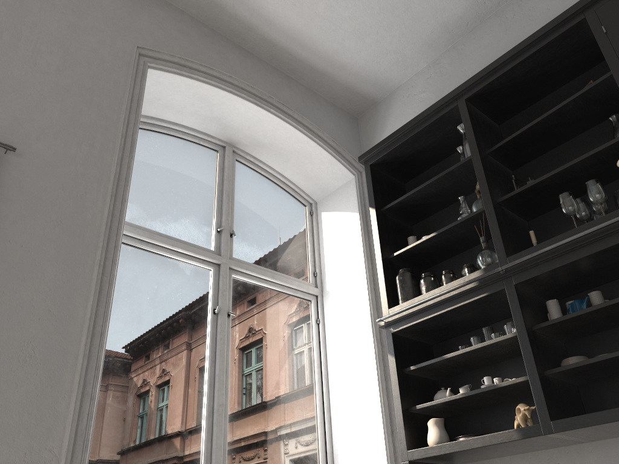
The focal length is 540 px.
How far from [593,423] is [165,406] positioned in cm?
212

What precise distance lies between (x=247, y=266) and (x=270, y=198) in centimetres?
75

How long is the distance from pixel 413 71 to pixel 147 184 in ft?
7.49

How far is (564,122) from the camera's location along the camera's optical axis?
2.94 meters

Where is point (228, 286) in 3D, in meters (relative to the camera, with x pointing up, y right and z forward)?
(-0.34, -0.54, 3.61)

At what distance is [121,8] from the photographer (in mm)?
3334

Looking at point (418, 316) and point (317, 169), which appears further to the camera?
point (317, 169)

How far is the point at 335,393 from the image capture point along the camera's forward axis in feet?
12.2

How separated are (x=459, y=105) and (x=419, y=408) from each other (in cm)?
181

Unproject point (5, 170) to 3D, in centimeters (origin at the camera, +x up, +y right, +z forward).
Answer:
(30, -136, 240)

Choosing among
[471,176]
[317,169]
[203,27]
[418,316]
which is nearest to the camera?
[418,316]

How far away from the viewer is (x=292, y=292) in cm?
400

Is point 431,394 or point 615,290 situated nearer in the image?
point 615,290

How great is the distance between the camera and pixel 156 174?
143 inches

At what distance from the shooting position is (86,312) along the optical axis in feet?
7.77

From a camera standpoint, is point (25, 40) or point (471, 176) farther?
point (471, 176)

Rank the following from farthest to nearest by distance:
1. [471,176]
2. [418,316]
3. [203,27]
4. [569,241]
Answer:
[203,27] → [471,176] → [418,316] → [569,241]

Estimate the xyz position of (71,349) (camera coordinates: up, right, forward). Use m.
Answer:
(-0.48, -1.01, 2.27)

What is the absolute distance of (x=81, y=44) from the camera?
3000mm

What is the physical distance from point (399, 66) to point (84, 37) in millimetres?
2343

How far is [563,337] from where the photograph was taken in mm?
2658

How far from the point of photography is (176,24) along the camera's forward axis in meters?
3.62

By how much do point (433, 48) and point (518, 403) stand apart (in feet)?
8.76
